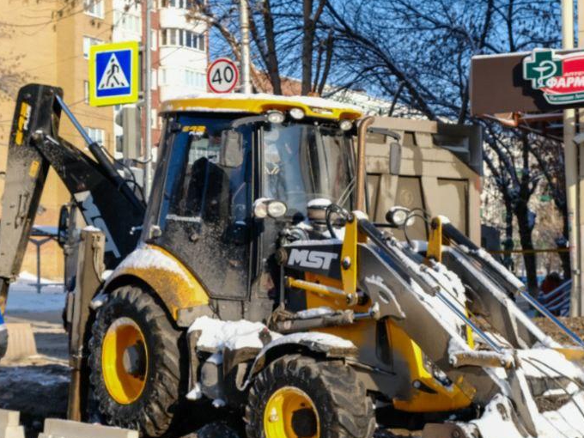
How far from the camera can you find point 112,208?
12463 millimetres

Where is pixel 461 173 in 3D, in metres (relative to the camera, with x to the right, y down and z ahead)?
(1.68, -0.45, 11.70)

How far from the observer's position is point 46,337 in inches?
906

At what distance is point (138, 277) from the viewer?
35.3ft

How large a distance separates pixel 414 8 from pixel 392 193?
12.2 metres

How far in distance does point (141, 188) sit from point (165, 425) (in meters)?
3.30

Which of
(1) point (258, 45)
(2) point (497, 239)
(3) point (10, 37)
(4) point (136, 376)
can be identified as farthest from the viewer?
(3) point (10, 37)

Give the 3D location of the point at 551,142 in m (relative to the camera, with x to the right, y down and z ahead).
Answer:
(5.55, -1.62, 25.25)

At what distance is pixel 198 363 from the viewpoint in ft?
33.1

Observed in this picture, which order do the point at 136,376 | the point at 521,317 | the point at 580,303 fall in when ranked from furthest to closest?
the point at 580,303
the point at 136,376
the point at 521,317

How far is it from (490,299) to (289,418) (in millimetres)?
1817

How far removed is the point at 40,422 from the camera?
1221 centimetres

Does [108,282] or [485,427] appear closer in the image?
[485,427]

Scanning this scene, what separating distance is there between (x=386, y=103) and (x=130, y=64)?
272 inches

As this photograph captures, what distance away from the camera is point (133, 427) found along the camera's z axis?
34.1 feet

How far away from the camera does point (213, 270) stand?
10.3 metres

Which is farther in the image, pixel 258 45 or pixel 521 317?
pixel 258 45

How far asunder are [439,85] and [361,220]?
14401 millimetres

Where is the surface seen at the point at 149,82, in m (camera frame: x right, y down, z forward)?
(-2.79, -2.65, 23.09)

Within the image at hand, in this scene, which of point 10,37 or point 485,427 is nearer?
point 485,427

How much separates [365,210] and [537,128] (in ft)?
27.8

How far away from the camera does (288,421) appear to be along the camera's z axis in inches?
351

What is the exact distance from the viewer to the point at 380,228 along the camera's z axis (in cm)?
1035
